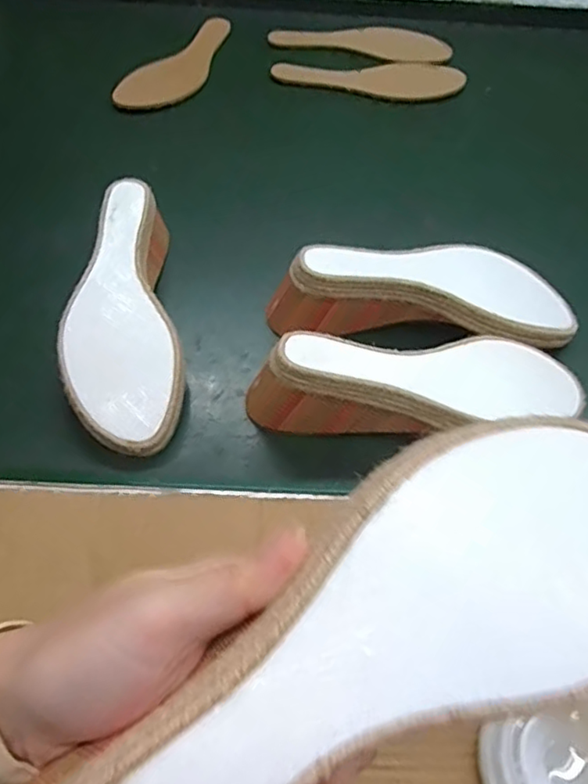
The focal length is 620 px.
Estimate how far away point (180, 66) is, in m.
0.767
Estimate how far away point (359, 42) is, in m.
0.803
